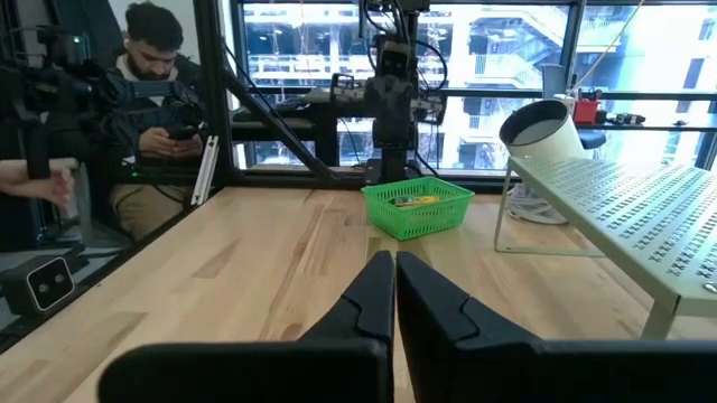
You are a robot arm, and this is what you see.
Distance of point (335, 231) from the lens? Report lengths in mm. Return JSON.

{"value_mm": 581}

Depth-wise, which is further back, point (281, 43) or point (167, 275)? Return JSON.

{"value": "point (281, 43)"}

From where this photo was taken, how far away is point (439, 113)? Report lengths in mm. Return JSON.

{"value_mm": 575}

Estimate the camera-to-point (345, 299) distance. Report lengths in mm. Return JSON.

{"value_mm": 73}

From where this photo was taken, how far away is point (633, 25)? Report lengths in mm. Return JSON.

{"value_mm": 3246}

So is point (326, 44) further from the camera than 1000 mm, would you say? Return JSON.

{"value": true}

